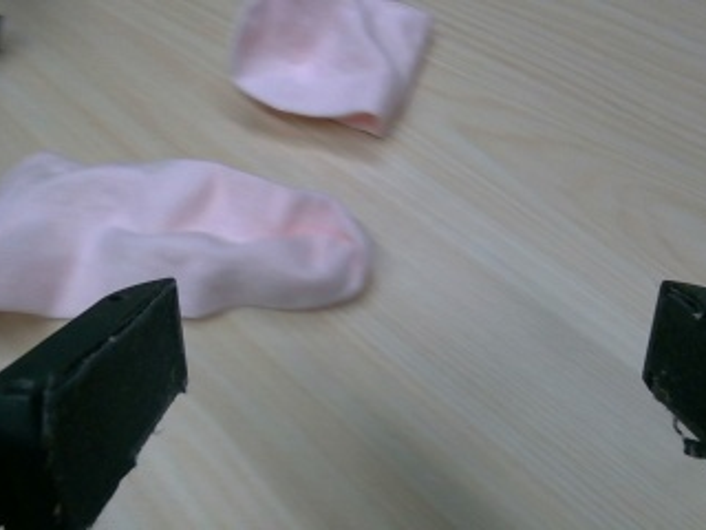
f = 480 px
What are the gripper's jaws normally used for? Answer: Grasping and holding objects
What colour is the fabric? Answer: Light pink
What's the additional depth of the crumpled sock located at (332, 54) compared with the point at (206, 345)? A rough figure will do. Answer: 5 cm
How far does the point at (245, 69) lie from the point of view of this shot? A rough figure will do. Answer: 22 cm
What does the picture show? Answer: Two pieces of soft fabric, which look like socks, lie on a wood-grain surface between two dark gripper fingers.
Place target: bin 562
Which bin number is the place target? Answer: The place target is bin 562.
